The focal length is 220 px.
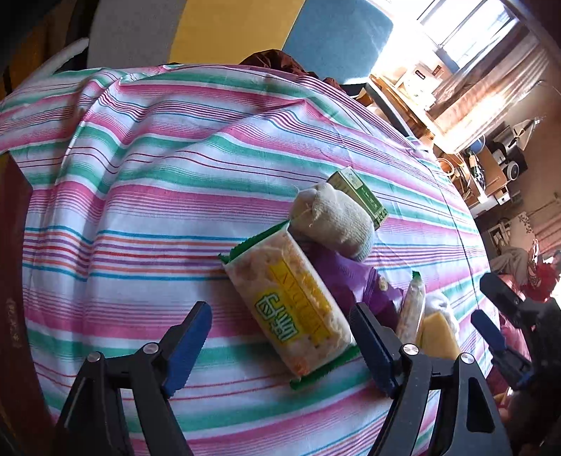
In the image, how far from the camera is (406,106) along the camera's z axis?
717 millimetres

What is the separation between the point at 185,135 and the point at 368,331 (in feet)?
0.718

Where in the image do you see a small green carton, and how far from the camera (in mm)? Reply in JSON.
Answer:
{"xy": [359, 190], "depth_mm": 210}

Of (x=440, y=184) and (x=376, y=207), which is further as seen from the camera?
(x=440, y=184)

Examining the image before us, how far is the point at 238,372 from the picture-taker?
4.56 inches

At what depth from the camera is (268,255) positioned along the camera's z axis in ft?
0.451

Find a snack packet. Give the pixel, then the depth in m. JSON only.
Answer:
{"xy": [293, 309], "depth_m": 0.127}

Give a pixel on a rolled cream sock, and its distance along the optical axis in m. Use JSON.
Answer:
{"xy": [334, 220], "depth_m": 0.158}

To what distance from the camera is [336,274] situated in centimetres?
15.1

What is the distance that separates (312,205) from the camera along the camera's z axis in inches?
6.15

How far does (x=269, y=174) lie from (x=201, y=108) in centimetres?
12.2

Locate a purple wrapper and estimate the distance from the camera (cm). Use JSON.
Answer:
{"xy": [346, 277], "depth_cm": 15.0}

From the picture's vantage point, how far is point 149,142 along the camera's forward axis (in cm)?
16.5

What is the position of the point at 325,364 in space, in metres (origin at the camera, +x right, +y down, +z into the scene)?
(0.030, 0.090, 0.121)

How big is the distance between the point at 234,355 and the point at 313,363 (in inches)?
2.03

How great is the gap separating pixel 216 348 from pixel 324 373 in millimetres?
74

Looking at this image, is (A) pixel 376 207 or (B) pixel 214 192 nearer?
(B) pixel 214 192

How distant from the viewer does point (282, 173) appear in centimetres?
21.6

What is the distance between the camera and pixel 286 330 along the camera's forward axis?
123 millimetres

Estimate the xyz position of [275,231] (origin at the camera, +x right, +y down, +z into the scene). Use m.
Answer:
(-0.003, 0.002, 0.148)

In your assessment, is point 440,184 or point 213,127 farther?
point 440,184
